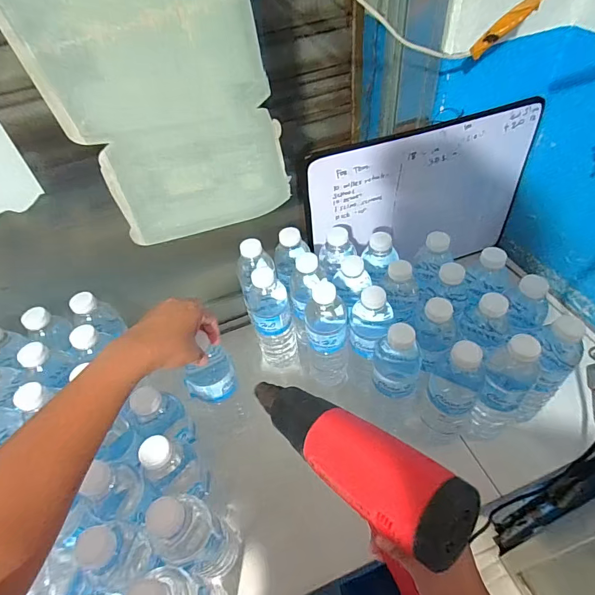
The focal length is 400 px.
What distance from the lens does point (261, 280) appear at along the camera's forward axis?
55.2 centimetres

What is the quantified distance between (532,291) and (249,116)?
1.370 feet

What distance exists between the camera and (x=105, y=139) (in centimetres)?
46.3

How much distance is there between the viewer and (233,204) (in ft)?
1.904

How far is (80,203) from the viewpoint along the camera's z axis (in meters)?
0.715

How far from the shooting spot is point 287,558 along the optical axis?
0.523 meters

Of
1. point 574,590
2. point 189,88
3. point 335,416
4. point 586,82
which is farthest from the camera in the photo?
point 574,590

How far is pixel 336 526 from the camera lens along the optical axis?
0.546 metres

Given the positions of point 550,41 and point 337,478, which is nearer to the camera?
point 337,478

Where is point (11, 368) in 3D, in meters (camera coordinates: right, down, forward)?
(-0.396, 0.098, 0.551)

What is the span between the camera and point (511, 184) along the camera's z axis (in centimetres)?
71.8

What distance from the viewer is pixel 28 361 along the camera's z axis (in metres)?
0.491

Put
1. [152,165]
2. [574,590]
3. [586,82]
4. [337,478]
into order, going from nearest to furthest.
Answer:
[337,478], [152,165], [586,82], [574,590]

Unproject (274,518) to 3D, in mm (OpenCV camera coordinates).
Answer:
(-31, 306, 552)

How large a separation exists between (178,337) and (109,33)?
309 millimetres

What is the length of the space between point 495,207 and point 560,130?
16.0 cm

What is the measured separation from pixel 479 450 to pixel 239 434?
347mm

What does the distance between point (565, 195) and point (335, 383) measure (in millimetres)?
483

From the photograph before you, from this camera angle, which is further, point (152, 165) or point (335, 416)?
point (152, 165)

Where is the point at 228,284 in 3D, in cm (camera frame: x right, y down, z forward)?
(-12.5, -2.4, 71.8)

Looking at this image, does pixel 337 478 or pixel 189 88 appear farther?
pixel 189 88

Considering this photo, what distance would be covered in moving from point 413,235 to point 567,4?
37.1 centimetres

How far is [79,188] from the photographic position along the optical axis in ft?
2.448
